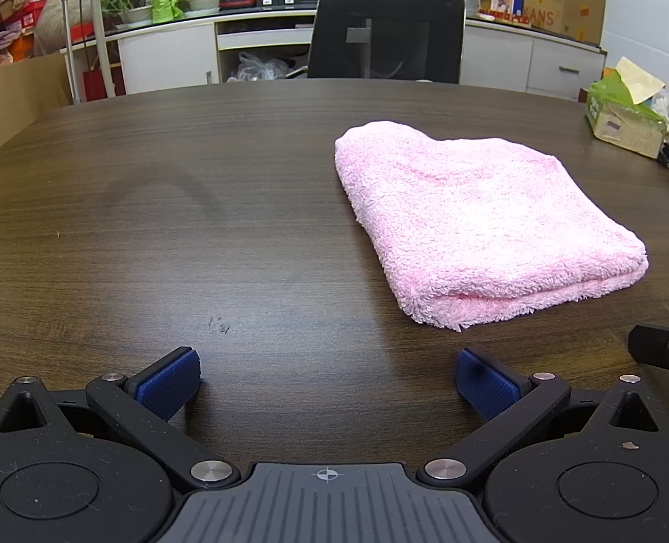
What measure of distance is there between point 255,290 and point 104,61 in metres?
1.374

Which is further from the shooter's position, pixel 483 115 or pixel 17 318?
pixel 483 115

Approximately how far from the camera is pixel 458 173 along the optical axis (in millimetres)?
227

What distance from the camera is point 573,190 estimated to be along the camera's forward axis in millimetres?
227

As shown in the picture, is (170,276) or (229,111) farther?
(229,111)

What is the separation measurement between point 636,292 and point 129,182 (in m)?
0.366

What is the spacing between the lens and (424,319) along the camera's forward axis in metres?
0.163

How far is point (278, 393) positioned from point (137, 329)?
76 mm

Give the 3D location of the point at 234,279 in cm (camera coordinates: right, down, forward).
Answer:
(-5.0, 0.4, 19.6)

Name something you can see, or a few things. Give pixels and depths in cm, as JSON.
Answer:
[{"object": "pink towel", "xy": [480, 214], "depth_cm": 19.4}, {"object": "dark wooden table", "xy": [161, 220], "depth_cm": 23.8}]

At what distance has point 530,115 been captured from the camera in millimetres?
436

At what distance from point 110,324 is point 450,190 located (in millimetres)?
190

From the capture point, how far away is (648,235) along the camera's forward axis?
235 mm

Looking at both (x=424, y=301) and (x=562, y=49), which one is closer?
(x=424, y=301)

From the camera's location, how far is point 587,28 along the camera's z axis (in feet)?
4.116

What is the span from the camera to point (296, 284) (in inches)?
7.61

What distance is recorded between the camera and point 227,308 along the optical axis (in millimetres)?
180

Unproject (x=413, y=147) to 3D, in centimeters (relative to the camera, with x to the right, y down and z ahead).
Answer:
(4.9, -7.7, 23.7)
